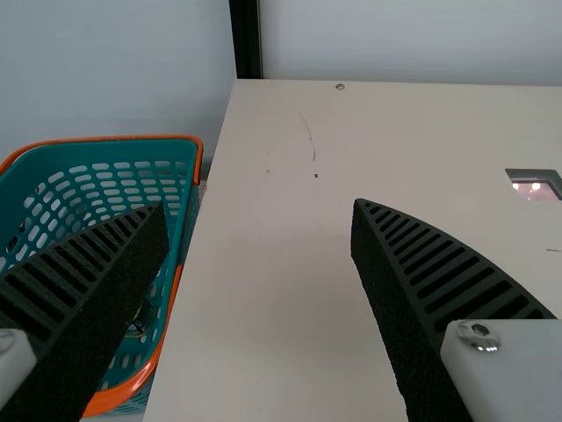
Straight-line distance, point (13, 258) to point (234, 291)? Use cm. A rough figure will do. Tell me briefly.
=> distance from point (13, 258) to point (234, 291) is roughly 34 cm
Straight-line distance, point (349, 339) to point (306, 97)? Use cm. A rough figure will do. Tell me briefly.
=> distance from point (349, 339) to point (306, 97) is roughly 36 cm
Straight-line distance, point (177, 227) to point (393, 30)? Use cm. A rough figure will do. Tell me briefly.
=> distance from point (177, 227) to point (393, 30) is roughly 44 cm
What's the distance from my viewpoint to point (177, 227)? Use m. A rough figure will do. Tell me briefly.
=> Seen from the camera, point (177, 227) lies at a depth of 0.39 m.
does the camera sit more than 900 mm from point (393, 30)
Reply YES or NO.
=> NO
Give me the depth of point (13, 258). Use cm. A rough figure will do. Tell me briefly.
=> Looking through the camera, point (13, 258) is about 45 cm away.
